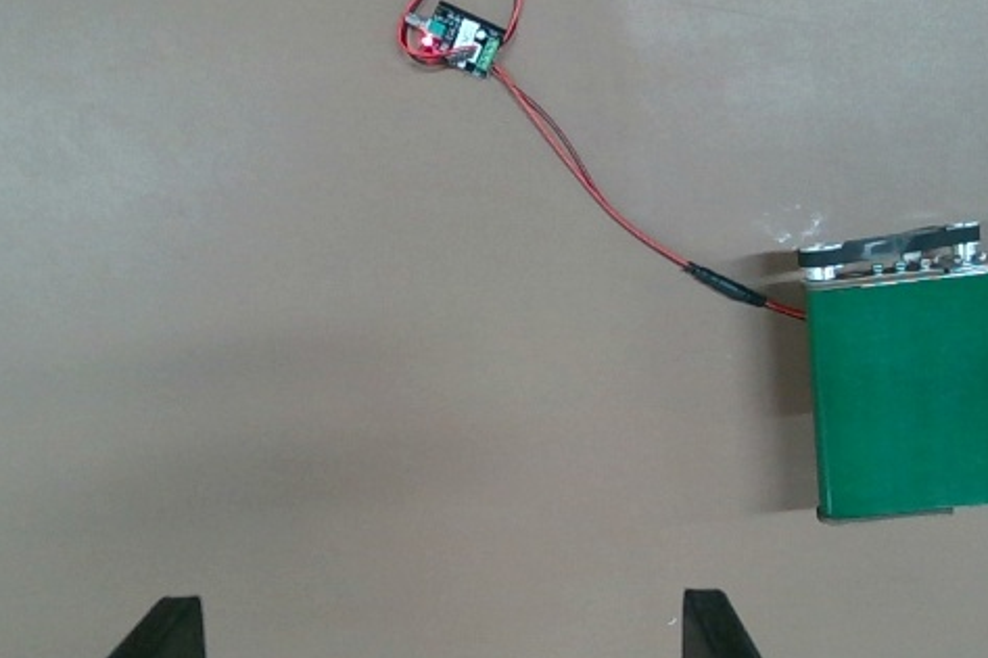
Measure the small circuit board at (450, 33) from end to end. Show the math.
True span: about 5.0 cm
Edge pixels: (426, 21), (493, 55)
Span in the image = sqrt((493 - 426)^2 + (55 - 21)^2) = 75 px
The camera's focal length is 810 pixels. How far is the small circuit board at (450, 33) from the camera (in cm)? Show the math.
Distance from the camera = focal length * true span / span in the image = 810 * 5.0 / 75 = 54.0 cm
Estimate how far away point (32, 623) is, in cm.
63.3
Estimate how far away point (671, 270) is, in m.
0.564
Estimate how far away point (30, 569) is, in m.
0.625
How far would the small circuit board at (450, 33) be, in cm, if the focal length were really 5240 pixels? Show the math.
Distance from the camera = focal length * true span / span in the image = 5240 * 5.0 / 75 = 349.3 cm
